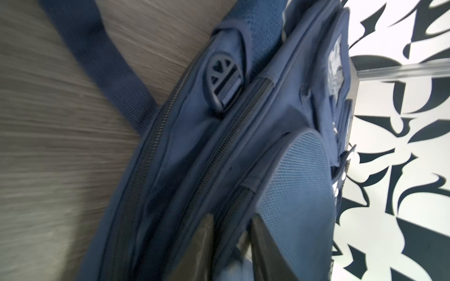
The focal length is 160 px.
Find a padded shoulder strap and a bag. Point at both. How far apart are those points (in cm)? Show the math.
Padded shoulder strap: pixel (74, 16), depth ≈ 8.7 cm
Bag: pixel (241, 153), depth ≈ 9.7 cm
Gap in the image plane ≈ 11.9 cm
Depth gap = 9.7 − 8.7 = 1.0 cm
Distance = √(gap in the image plane² + depth gap²) = √(11.9² + 1.0²) = 11.9 cm
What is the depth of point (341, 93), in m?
0.225
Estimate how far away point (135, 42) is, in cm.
11.2
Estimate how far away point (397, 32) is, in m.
0.424
